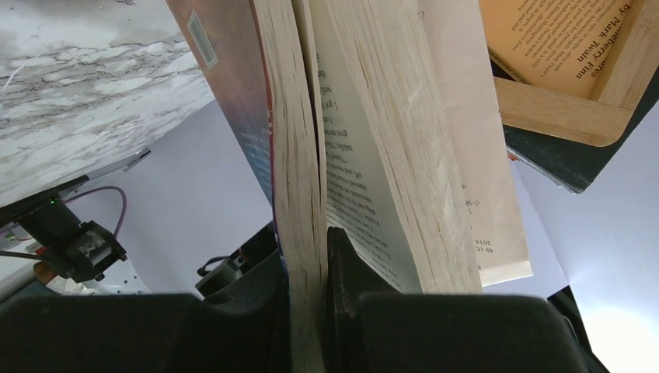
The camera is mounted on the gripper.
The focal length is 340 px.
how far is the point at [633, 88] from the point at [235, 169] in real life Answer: 74.3 cm
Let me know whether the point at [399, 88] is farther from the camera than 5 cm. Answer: Yes
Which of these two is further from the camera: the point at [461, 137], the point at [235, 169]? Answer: The point at [235, 169]
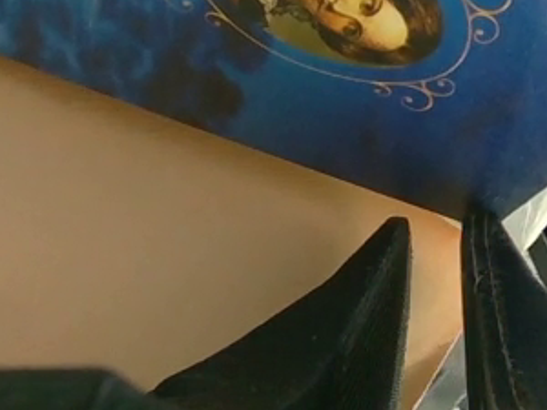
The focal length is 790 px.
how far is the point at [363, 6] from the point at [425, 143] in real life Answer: 2.7 cm
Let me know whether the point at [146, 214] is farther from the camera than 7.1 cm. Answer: Yes
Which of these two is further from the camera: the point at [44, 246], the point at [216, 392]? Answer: The point at [44, 246]
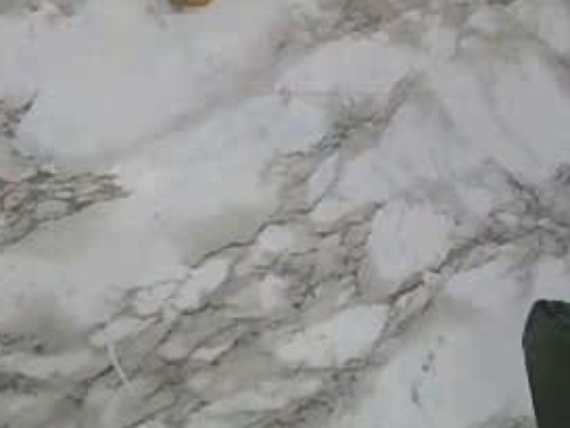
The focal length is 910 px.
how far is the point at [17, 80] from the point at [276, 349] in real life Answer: 17.5 cm
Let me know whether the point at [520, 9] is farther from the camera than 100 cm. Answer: No
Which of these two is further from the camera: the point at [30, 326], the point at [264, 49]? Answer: The point at [264, 49]
